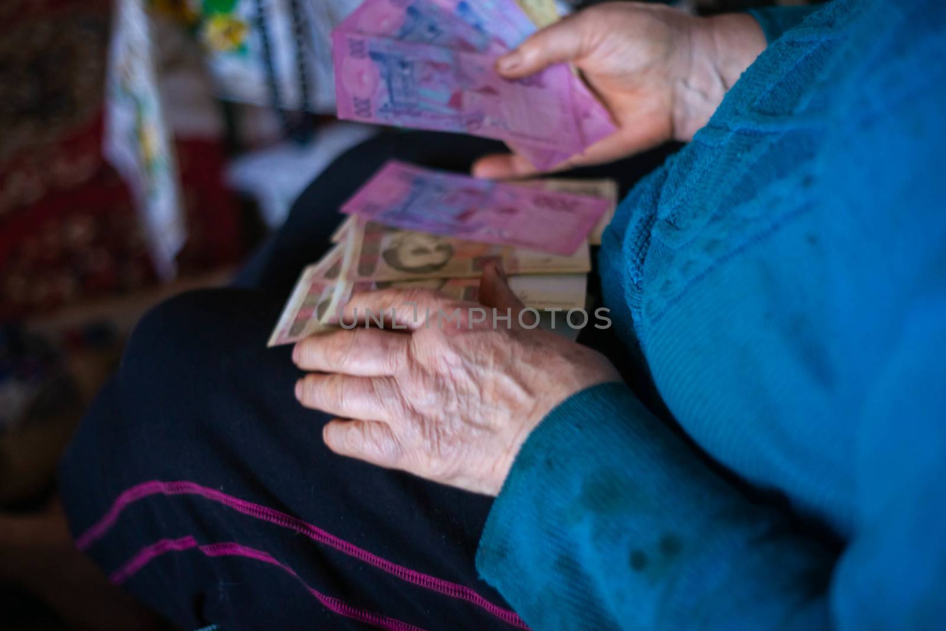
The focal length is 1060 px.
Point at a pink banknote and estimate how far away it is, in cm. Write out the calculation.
Location: (476, 208)
Edge pixels: (357, 193), (595, 223)
Size in pixels = sqrt((595 - 357)**2 + (223 - 193)**2) = 240 px
Physical size ~ 12.5 cm
Depth = focal length * physical size / size in pixels = 1060 * 12.5 / 240 = 55.2 cm
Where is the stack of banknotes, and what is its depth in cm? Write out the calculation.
Location: (453, 241)
Edge pixels: (303, 272), (612, 213)
Size in pixels = sqrt((612 - 303)**2 + (272 - 213)**2) = 315 px
Physical size ~ 15.8 cm
Depth = focal length * physical size / size in pixels = 1060 * 15.8 / 315 = 53.2 cm
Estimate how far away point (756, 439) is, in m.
0.359
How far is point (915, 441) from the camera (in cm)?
30.9
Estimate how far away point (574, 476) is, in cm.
38.0
